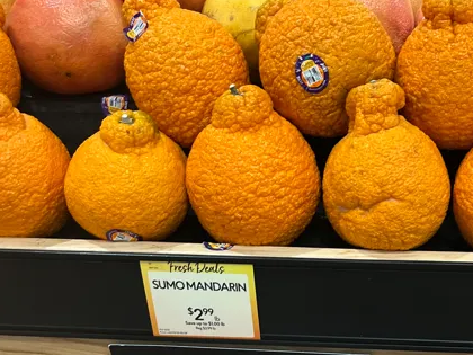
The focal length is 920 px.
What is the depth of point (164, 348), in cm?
70.4
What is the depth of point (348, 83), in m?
0.663
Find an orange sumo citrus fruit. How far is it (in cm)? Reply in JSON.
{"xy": [385, 176], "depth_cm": 63.4}
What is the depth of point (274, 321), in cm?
67.7
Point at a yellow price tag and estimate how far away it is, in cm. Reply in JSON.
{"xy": [202, 299], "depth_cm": 67.3}
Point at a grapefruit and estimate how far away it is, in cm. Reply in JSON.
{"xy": [69, 33], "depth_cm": 73.2}
